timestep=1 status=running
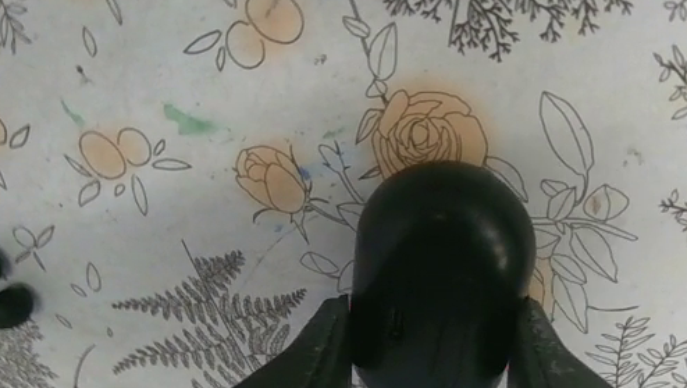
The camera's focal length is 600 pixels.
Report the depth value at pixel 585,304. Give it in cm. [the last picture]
14.1

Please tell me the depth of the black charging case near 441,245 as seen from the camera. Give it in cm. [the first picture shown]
12.1

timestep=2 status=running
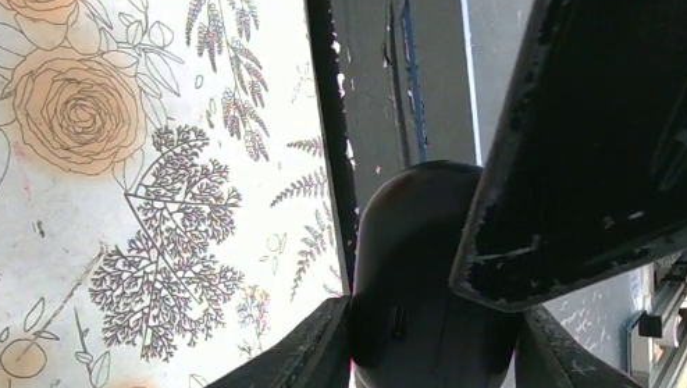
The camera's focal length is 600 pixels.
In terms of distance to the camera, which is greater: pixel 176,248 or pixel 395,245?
pixel 176,248

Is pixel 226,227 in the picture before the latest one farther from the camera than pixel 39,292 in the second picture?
Nope

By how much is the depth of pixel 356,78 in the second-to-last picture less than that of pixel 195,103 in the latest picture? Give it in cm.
10.7

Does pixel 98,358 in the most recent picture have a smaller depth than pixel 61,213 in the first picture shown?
Nope

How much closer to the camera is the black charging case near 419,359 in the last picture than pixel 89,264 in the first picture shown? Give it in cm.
5.3

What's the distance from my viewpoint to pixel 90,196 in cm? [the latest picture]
21.0

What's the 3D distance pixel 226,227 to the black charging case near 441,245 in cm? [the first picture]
6.3

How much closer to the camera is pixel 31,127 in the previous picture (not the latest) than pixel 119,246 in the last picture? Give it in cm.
5.3

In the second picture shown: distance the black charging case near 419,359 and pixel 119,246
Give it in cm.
12.8

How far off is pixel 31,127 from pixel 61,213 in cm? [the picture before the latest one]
2.4

